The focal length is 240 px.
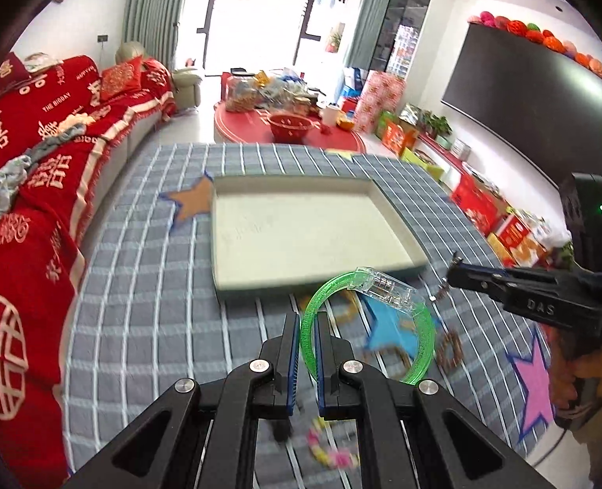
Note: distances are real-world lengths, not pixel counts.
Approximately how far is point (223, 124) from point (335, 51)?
12.391ft

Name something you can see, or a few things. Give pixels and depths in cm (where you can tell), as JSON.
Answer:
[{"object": "pink-yellow bead bracelet", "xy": [333, 452]}, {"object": "brown beaded ring", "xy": [450, 350]}, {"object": "shallow cream tray", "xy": [226, 263], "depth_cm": 28.7}, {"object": "green translucent bangle", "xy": [423, 336]}]

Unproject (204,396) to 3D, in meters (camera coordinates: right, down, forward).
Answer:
(-0.031, 0.047, 0.061)

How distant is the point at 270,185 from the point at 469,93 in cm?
233.9

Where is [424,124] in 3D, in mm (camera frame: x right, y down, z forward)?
(1328, -1333, 2174)

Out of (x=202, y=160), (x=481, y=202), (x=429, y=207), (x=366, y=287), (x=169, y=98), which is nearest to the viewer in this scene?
(x=366, y=287)

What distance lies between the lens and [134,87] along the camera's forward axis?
129.0 centimetres

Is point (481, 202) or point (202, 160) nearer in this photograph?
point (202, 160)

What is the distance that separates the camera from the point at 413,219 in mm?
437

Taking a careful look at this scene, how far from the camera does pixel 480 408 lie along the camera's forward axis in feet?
0.627

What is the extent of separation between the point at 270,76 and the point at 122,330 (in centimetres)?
167.2

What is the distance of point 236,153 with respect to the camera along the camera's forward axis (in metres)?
0.495

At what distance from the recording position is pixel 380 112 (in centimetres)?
236.0

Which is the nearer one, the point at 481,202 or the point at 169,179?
the point at 169,179

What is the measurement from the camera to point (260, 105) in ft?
3.902

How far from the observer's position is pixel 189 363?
0.650ft

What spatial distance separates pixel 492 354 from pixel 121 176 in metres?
1.812

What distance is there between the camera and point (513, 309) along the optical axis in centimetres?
11.2
